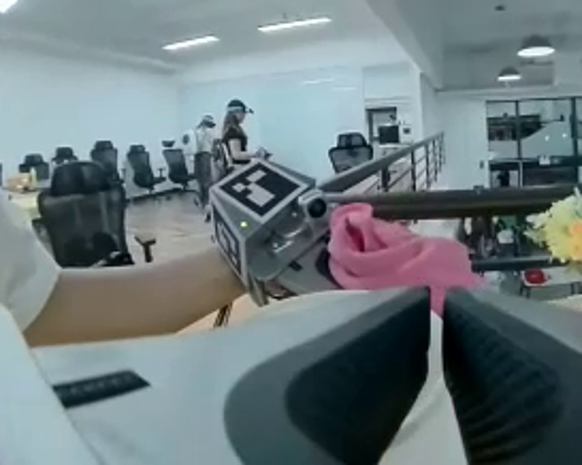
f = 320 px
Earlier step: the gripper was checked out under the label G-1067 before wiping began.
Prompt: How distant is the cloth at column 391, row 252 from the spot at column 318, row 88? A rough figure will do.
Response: 5.6m

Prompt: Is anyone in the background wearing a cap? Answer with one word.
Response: Yes

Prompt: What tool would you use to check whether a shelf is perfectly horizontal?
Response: A spirit level

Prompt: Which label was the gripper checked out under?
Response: G-1067

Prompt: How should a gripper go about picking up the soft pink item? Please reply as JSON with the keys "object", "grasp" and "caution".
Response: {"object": "pink cloth", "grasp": "pinch a raised fold and lift gently", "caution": "avoid snagging it on the railing"}

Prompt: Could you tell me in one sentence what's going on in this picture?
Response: In a bright office-like room with black swivel chairs, an arm wearing or holding a device with a black-and-white square marker reaches toward a pink cloth by a dark railing, while people stand in the background.

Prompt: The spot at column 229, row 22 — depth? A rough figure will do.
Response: 5.4m

